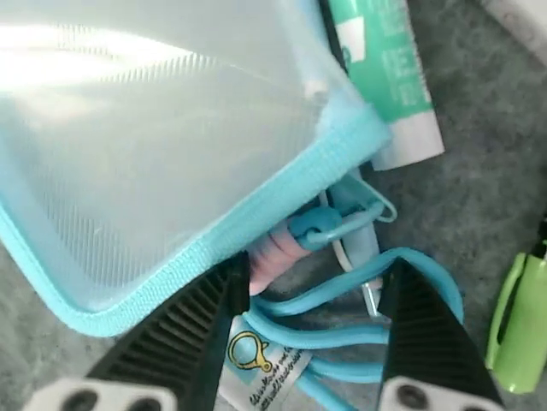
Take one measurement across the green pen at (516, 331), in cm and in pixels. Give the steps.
Real size: about 4.0 cm
Opposite edges: (516, 258), (516, 393)
Size in pixels = 393 - 258 = 135 px
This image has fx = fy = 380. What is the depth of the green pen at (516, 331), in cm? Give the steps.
Distance from the camera = focal length * real size / size in pixels = 380 * 4.0 / 135 = 11.3 cm
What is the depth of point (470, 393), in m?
0.077
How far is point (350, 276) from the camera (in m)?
0.123
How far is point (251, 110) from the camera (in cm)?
12.5
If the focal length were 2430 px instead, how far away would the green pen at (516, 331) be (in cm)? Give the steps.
Distance from the camera = focal length * real size / size in pixels = 2430 * 4.0 / 135 = 72.0 cm
